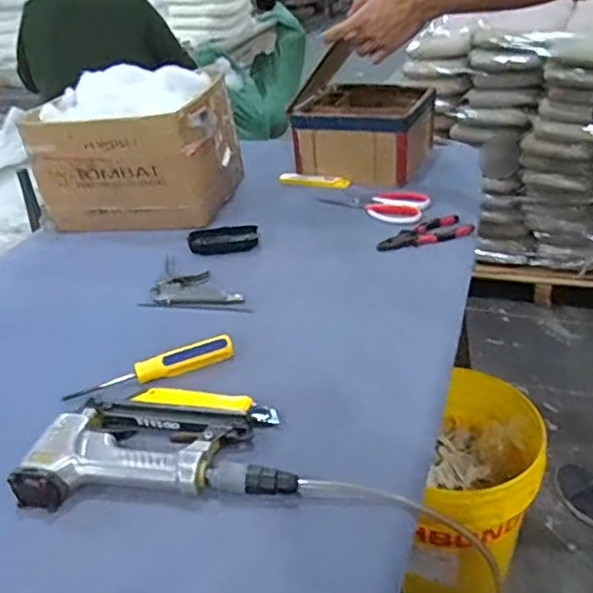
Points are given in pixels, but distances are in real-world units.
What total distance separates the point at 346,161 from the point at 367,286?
0.42 m

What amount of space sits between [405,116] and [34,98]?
64.94 inches

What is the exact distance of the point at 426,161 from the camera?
45.95 inches

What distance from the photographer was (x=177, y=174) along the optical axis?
982 mm

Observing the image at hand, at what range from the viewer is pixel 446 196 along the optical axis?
1.09 metres

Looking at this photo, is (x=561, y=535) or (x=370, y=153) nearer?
(x=370, y=153)

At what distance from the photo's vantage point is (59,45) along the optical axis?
208.0 cm

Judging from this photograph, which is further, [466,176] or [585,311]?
[585,311]

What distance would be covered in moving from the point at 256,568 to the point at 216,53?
2351 mm

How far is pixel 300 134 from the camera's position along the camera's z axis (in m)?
1.12

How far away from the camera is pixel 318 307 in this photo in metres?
0.78

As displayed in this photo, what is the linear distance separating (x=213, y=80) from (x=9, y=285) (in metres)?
0.47

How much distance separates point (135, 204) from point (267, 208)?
0.22m

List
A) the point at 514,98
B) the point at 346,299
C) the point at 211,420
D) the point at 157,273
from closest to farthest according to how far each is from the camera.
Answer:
the point at 211,420 < the point at 346,299 < the point at 157,273 < the point at 514,98

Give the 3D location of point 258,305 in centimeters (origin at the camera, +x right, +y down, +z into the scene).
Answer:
(-5.1, 1.2, 80.9)

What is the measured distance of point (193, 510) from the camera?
536 millimetres

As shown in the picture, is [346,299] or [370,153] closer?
[346,299]

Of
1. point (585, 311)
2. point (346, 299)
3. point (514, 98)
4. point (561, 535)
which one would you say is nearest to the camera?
point (346, 299)

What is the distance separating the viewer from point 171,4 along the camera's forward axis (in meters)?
2.51

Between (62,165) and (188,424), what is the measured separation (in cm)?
59.2

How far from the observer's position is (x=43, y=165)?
1013mm

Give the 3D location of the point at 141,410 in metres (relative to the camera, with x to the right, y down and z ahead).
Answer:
(-0.161, 0.119, 0.632)

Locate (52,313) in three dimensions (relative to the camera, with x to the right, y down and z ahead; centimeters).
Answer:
(-34.7, 2.4, 86.8)
